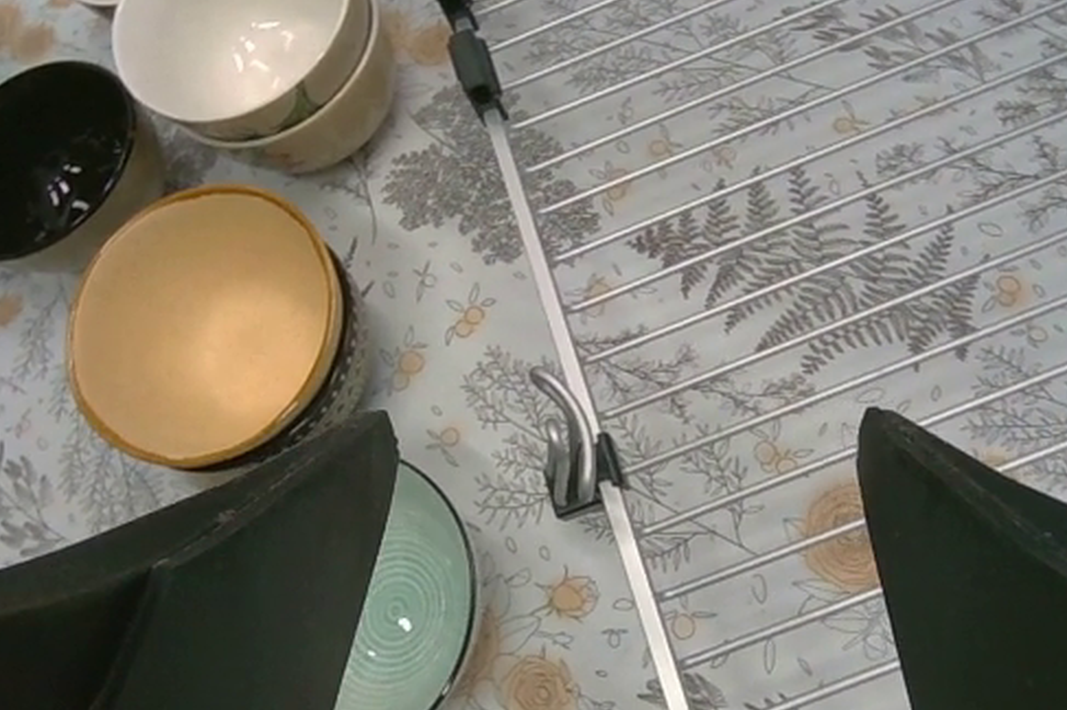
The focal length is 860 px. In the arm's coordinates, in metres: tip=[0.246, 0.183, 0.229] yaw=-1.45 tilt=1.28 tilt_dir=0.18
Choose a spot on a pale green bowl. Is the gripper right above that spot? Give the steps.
Pale green bowl: at (415, 634)
Where the gripper would land: (738, 576)
Error right in the picture ≈ -0.129 m
Error up in the picture ≈ -0.022 m
Picture right, in the arm's axes = (cos(yaw), sin(yaw)) = (cos(-1.45), sin(-1.45)) = (0.121, -0.993)
Picture up, in the arm's axes = (-sin(yaw), cos(yaw)) = (0.993, 0.121)
Move = error right × picture right + error up × picture up = -0.129 × (0.121, -0.993) + (-0.022) × (0.993, 0.121) = (-0.037, 0.125) m
New position = tip + move = (0.246, 0.183) + (-0.037, 0.125) = (0.209, 0.308) m
Length of the move = √((-0.037)² + 0.125²) = 0.130 m
Lined up (within 0.02 m)? 0.130 ≥ 0.02, so no
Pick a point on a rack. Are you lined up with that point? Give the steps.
Rack: at (897, 108)
Where the gripper would land: (738, 576)
Error right in the picture ≈ 0.084 m
Error up in the picture ≈ 0.209 m
Picture right, in the arm's axes = (cos(yaw), sin(yaw)) = (cos(-1.45), sin(-1.45)) = (0.121, -0.993)
Picture up, in the arm's axes = (-sin(yaw), cos(yaw)) = (0.993, 0.121)
Move = error right × picture right + error up × picture up = 0.084 × (0.121, -0.993) + 0.209 × (0.993, 0.121) = (0.218, -0.058) m
New position = tip + move = (0.246, 0.183) + (0.218, -0.058) = (0.464, 0.125) m
Length of the move = √(0.218² + (-0.058)²) = 0.226 m
Lined up (within 0.02 m)? 0.226 ≥ 0.02, so no
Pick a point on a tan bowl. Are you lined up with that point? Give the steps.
Tan bowl: at (209, 305)
Where the gripper would land: (738, 576)
Error right in the picture ≈ -0.224 m
Error up in the picture ≈ 0.113 m
Picture right, in the arm's axes = (cos(yaw), sin(yaw)) = (cos(-1.45), sin(-1.45)) = (0.121, -0.993)
Picture up, in the arm's axes = (-sin(yaw), cos(yaw)) = (0.993, 0.121)
Move = error right × picture right + error up × picture up = -0.224 × (0.121, -0.993) + 0.113 × (0.993, 0.121) = (0.085, 0.236) m
New position = tip + move = (0.246, 0.183) + (0.085, 0.236) = (0.331, 0.419) m
Length of the move = √(0.085² + 0.236²) = 0.251 m
Lined up (within 0.02 m)? 0.251 ≥ 0.02, so no
